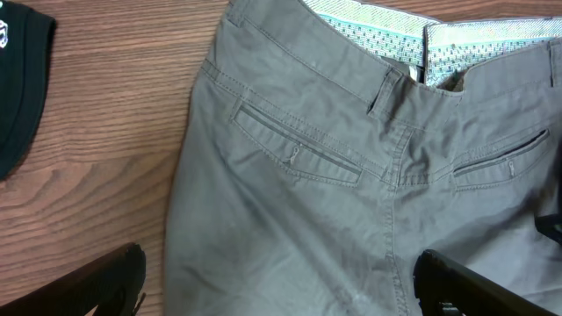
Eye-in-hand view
### Could you tell me how far to the left or right the grey garment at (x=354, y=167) is from the fingers? Tell me briefly.
Roughly 2.8 in to the right.

### Moving forward 10 in along where it's aimed, does the hand stay short of the grey garment? Yes or no?
No

